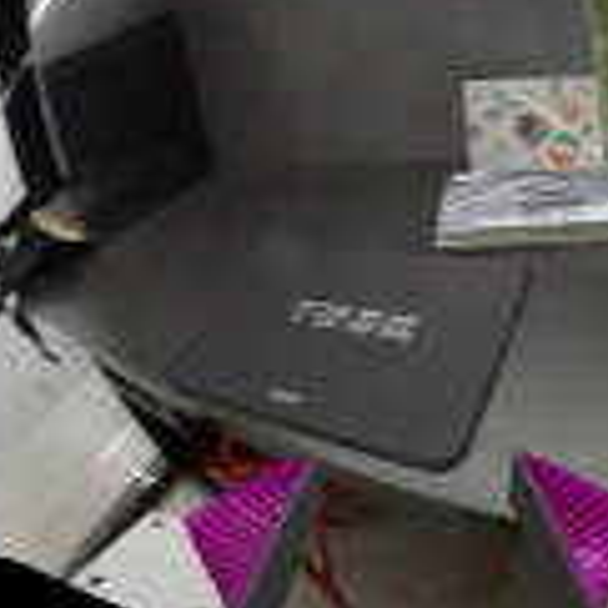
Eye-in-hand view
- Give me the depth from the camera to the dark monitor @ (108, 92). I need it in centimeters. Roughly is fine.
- Looks like 84 cm.
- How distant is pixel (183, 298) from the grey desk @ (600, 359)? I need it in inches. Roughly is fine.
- Somewhere around 19 in.
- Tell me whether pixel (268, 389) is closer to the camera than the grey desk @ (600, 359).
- no
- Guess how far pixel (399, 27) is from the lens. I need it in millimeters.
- 643 mm, roughly.
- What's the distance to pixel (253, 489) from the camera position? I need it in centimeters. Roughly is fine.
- Maybe 13 cm.
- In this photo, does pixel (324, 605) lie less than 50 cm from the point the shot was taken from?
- no
